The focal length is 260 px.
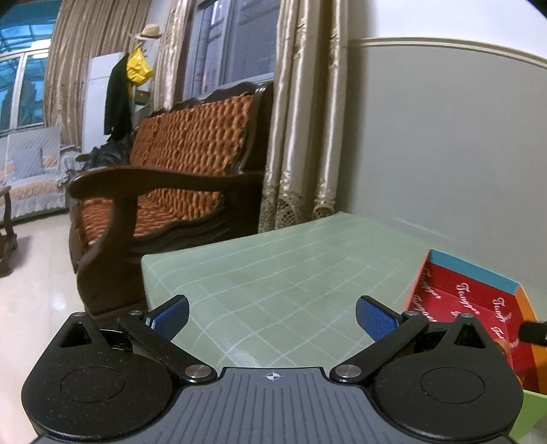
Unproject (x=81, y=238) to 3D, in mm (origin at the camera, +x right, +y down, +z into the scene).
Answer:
(-548, 9, 584)

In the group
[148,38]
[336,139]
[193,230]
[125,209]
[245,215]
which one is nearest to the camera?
[125,209]

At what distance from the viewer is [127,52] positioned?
6.991ft

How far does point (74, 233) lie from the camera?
2.095 feet

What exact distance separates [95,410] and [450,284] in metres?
0.402

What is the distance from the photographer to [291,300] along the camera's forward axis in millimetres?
279

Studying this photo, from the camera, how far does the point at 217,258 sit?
1.167 feet

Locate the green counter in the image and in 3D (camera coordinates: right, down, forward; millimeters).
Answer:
[274,269], at (2, 46, 344)

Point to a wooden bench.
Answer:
(164, 191)

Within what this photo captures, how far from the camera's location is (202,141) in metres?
0.954

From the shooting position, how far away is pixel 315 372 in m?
0.061

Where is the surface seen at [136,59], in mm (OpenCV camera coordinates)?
(-1200, -1544, 1608)

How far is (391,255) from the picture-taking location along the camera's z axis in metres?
0.432

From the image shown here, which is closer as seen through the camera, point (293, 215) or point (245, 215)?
point (293, 215)

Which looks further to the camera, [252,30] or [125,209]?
[252,30]

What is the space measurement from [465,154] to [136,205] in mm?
810

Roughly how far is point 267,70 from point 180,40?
98.9 cm

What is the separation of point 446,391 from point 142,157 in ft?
5.992

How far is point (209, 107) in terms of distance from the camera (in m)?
0.969
